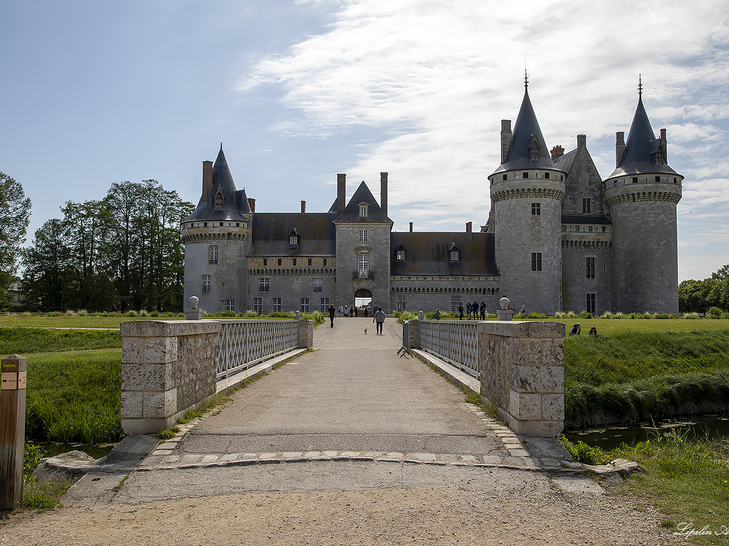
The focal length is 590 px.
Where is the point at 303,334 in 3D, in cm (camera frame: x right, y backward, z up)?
(-202, -1968, -204)

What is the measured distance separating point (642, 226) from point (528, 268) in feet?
32.3

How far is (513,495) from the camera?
15.7ft

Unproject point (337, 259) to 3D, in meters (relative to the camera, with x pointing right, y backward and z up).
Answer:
(-2.34, -51.07, 1.14)

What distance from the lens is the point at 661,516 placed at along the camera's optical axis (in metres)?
4.46

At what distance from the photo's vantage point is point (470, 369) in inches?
441

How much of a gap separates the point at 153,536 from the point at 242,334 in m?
7.47

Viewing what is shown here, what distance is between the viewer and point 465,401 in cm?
861

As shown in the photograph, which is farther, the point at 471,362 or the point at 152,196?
the point at 152,196

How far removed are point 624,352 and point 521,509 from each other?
17518 millimetres

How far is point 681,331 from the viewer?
23953 mm

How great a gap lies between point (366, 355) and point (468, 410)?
933 cm

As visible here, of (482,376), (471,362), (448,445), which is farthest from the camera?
(471,362)

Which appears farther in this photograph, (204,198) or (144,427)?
(204,198)

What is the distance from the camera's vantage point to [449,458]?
5656mm

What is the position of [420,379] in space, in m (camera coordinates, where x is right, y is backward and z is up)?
(1.09, -11.56, -2.07)

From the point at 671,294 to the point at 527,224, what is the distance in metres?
12.4

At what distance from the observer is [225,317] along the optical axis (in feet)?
129

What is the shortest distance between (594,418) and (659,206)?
38635mm

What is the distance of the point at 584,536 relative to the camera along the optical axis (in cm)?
406

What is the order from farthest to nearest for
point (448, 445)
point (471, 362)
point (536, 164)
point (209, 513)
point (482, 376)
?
point (536, 164), point (471, 362), point (482, 376), point (448, 445), point (209, 513)

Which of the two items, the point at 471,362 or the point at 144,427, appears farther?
the point at 471,362

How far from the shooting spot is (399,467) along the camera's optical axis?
538cm
